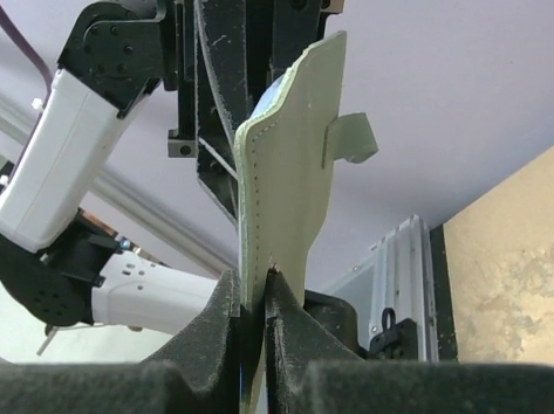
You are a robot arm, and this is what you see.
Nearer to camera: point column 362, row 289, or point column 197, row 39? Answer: Point column 197, row 39.
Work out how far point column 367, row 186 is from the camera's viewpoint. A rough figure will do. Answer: 681 mm.
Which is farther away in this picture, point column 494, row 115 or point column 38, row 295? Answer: Point column 494, row 115.
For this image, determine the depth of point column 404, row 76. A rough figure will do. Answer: 577 mm.
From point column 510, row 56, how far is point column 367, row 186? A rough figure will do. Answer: 241 mm.
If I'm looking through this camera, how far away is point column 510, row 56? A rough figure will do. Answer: 539 mm.
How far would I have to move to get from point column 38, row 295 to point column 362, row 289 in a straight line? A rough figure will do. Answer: 454 mm.
